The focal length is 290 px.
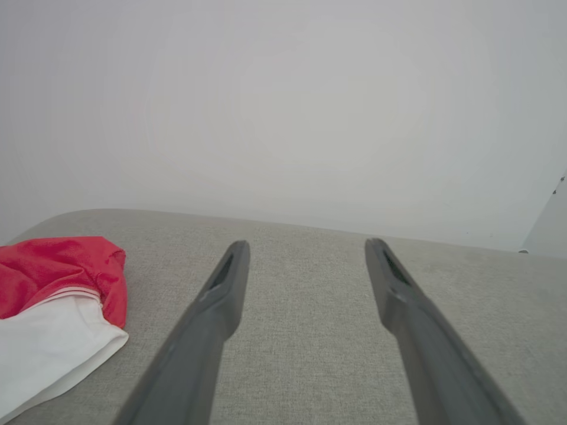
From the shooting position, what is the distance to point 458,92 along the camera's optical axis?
53.6 cm

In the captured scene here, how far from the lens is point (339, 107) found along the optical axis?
1.785 ft

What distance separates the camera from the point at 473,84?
52.9 cm

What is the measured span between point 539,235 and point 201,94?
0.88 m

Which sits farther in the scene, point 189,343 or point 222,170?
point 222,170

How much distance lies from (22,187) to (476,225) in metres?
0.99

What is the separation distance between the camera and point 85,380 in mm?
233

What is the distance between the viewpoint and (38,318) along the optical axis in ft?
0.74

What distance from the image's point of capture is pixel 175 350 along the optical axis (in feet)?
0.21

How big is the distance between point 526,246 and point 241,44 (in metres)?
0.84

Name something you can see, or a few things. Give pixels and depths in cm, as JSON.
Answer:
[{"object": "garment", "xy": [21, 306], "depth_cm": 24.7}]

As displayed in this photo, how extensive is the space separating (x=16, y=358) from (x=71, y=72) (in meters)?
0.47

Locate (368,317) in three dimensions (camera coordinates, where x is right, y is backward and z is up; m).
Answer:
(0.088, -0.296, -0.109)

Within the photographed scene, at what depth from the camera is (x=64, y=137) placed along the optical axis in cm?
54.2

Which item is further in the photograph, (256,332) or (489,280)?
(489,280)

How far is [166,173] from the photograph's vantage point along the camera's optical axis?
58.7 cm

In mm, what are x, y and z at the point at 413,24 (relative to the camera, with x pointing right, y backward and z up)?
(231, -484, 338)

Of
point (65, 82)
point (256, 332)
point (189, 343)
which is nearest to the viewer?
point (189, 343)
